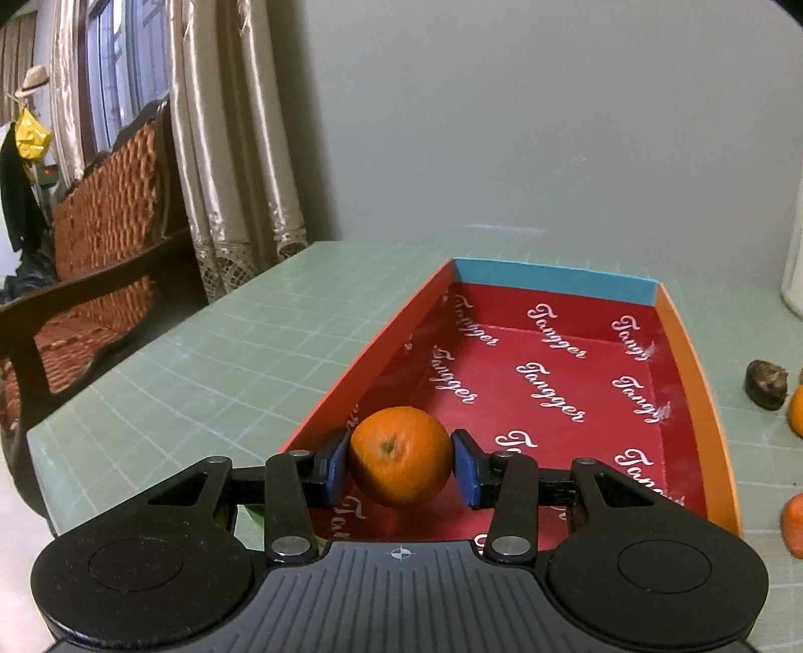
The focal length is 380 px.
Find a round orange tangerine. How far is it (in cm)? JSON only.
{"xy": [400, 456], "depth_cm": 11.8}
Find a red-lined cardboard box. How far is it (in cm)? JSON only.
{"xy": [700, 382], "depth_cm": 12.9}
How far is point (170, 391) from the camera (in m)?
0.260
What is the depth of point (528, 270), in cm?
25.5
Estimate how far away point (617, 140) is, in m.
0.354
